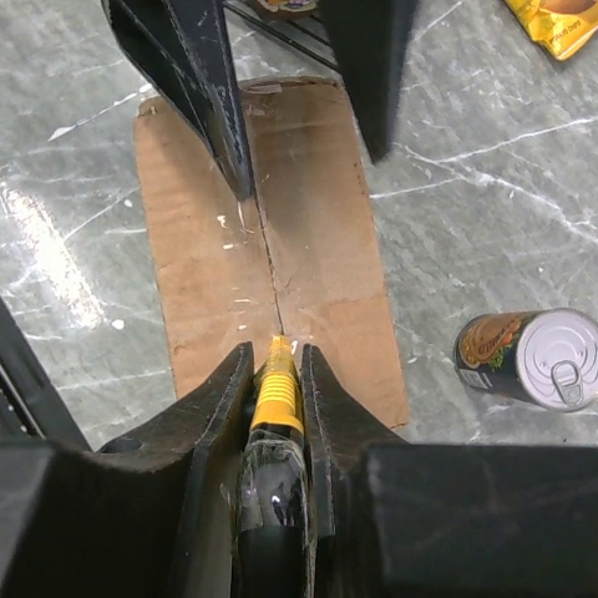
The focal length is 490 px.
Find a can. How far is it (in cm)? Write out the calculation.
Position in the image: (547, 360)
Opposite edges: (533, 312), (533, 403)
Size in pixels = 403 - 312 = 91 px
Physical size ≈ 6.5 cm
Depth = focal length · physical size / size in pixels = 490 · 6.5 / 91 = 35.0 cm
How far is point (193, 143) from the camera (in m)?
0.22
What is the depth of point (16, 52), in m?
0.43
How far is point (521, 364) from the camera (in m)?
0.35
